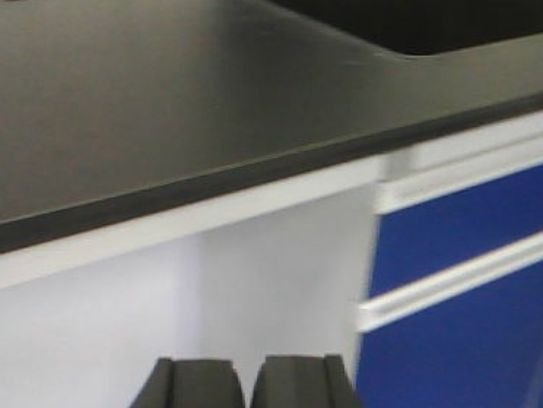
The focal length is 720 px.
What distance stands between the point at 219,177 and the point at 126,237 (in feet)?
0.267

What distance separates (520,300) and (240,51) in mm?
459

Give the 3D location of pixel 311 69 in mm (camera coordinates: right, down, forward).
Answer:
(41, -138, 745)

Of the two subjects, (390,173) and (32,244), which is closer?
(32,244)

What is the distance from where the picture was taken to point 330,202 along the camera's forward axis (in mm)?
743

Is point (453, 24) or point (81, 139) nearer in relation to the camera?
point (81, 139)

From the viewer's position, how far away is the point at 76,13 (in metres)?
0.899

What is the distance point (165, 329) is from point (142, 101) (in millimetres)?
437

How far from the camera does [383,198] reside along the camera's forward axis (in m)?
0.688

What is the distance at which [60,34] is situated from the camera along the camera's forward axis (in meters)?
0.819

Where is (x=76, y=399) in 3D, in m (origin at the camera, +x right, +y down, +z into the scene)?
(-0.264, 0.265, 0.960)

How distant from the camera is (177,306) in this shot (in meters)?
0.985

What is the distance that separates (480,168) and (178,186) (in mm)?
366

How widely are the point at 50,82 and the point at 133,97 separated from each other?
8.8 cm

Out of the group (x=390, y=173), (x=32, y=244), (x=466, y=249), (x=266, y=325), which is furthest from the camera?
(x=266, y=325)

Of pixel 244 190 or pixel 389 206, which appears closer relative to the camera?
pixel 244 190

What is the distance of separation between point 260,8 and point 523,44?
0.335 metres

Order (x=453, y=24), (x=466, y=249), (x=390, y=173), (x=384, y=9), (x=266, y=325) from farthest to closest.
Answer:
(x=453, y=24)
(x=384, y=9)
(x=266, y=325)
(x=466, y=249)
(x=390, y=173)

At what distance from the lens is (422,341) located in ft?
2.678

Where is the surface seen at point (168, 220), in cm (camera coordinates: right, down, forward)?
(-7.6, 1.2, 52.4)

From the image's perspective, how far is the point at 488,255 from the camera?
0.825 metres

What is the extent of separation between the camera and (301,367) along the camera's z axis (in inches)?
4.53

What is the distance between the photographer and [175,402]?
106 mm
